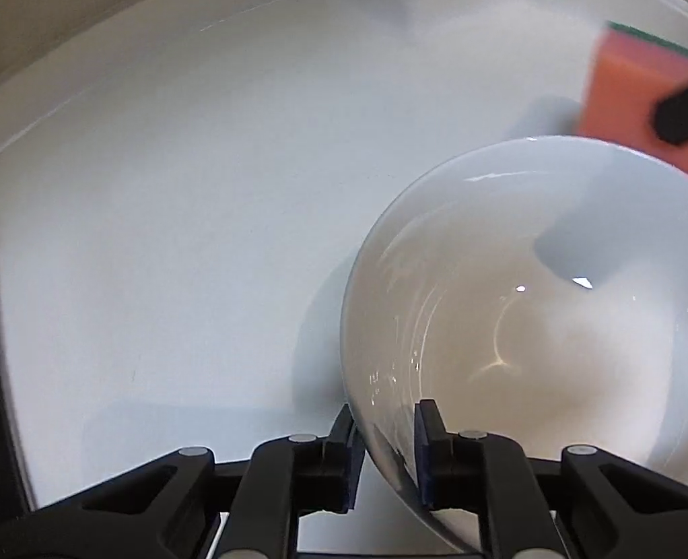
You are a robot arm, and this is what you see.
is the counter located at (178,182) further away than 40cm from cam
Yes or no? no
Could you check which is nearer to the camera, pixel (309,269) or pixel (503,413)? Pixel (503,413), by the look of it.
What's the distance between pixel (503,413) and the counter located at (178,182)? Roughly 21.7cm in a straight line.
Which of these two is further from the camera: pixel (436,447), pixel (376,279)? Pixel (376,279), by depth.
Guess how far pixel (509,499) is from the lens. Estimated at 7.2cm.
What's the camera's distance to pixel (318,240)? It's 24.7cm away.
